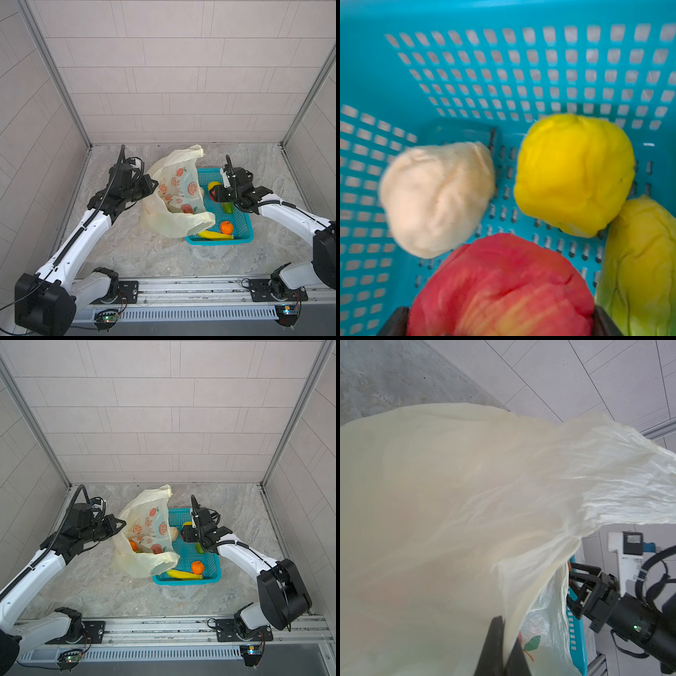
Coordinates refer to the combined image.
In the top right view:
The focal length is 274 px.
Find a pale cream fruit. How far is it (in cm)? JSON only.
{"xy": [436, 194], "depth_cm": 16.9}
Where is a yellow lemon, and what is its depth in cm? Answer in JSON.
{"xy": [574, 173], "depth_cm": 14.6}
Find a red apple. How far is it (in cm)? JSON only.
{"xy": [502, 306], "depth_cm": 6.8}
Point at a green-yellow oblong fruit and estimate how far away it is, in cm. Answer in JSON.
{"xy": [650, 275], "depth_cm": 13.9}
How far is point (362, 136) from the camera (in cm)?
19.4
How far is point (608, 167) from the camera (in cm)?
14.7
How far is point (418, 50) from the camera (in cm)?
16.5
